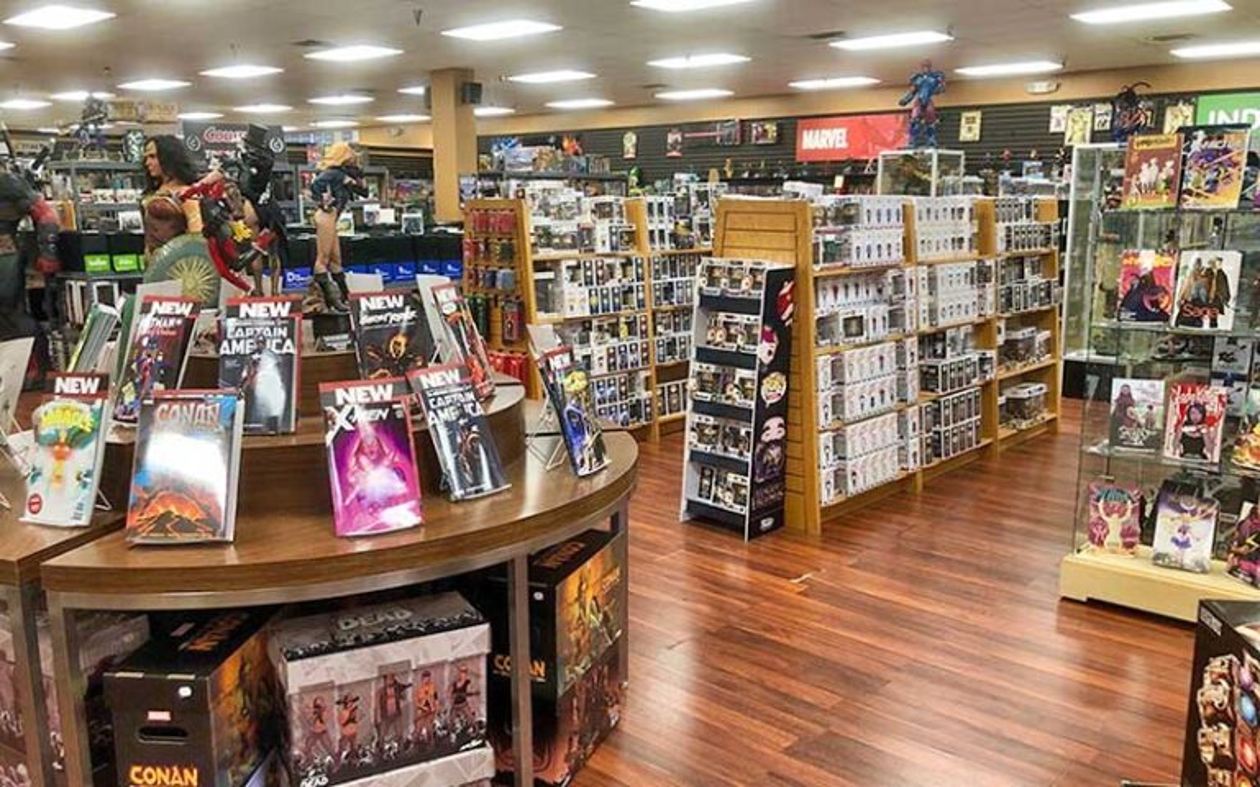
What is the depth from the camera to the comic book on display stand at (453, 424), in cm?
247.3
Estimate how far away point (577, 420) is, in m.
2.766
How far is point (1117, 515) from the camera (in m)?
4.062
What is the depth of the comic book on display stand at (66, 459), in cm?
224.6
